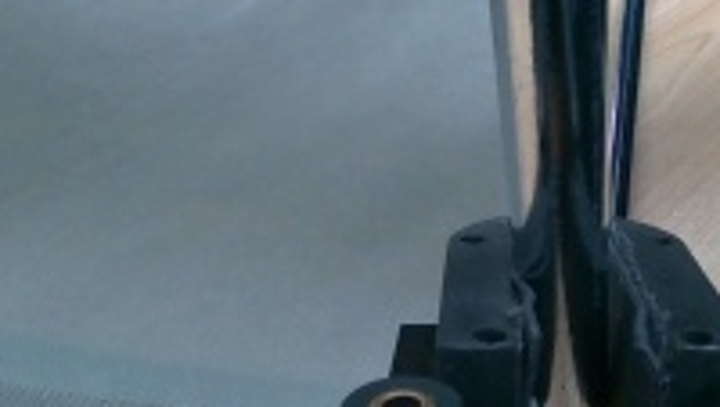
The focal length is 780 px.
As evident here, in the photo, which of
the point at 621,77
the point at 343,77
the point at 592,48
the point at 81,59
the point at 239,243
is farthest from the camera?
the point at 81,59

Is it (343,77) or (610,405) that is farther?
(343,77)

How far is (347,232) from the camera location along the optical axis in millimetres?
219

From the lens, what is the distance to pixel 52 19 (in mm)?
355

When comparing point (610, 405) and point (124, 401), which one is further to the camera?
point (124, 401)

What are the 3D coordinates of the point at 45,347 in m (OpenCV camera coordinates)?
(-0.075, 0.036, 0.203)

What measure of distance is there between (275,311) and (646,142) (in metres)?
0.121

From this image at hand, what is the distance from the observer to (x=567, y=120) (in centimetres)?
7.7

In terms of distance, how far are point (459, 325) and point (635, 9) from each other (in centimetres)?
25.2

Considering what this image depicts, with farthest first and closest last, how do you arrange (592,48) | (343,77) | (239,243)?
(343,77), (239,243), (592,48)

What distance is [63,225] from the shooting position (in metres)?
0.241

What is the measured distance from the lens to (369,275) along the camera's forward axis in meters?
0.204

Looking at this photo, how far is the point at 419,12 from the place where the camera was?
0.316 m

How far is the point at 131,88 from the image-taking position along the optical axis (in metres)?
0.300

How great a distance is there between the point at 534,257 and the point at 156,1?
0.305 meters

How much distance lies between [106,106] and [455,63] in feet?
0.404

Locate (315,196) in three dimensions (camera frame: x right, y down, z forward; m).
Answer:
(-0.012, -0.002, 0.233)

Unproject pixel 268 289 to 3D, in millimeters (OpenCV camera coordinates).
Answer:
(-22, 22, 206)

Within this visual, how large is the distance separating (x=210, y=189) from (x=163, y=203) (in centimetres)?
1.4

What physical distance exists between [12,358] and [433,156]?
124mm

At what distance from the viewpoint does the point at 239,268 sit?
21.4 cm

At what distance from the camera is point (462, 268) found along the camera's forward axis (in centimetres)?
9.0
